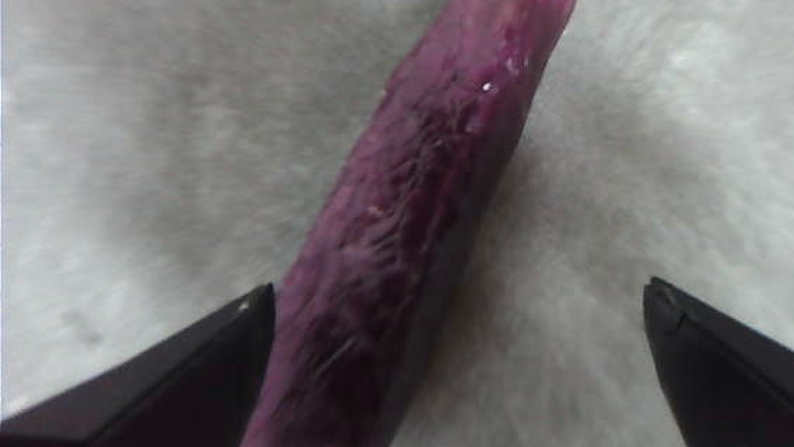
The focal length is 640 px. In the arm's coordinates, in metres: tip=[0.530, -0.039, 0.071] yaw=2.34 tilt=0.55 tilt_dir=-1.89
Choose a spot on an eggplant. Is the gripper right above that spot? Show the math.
Eggplant: pixel (423, 216)
Going straight down, the gripper lands at: (509, 289)
Gap right in the picture ≈ -0.013 m
Gap up in the picture ≈ 0.020 m
Picture right, in the arm's axes = (cos(yaw), sin(yaw)) = (cos(2.34), sin(2.34)) = (-0.696, 0.718)
Picture up, in the arm's axes = (-sin(yaw), cos(yaw)) = (-0.718, -0.696)
Move = gap right · picture right + gap up · picture up = -0.013 · (-0.696, 0.718) + 0.020 · (-0.718, -0.696) = (-0.005, -0.023) m
Target = tip + move = (0.530, -0.039) + (-0.005, -0.023) = (0.525, -0.062) m
Length of the move = √((-0.005)² + (-0.023)²) = 0.024 m
Lined up (within 0.02 m)? 0.024 ≥ 0.02, so no
